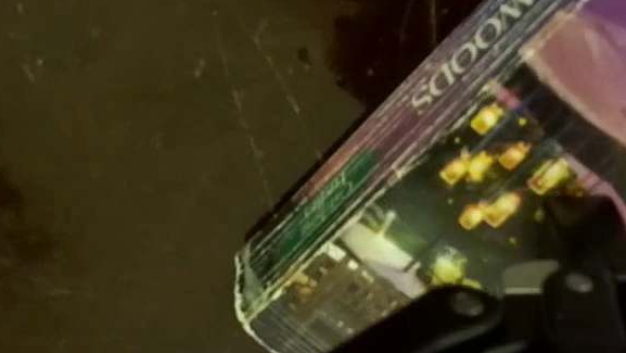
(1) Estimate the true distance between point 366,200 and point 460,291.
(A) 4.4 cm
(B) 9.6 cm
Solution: A
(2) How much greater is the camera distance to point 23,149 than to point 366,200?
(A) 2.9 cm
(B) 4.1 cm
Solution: B
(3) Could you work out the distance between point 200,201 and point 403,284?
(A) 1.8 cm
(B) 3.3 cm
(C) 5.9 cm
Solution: C
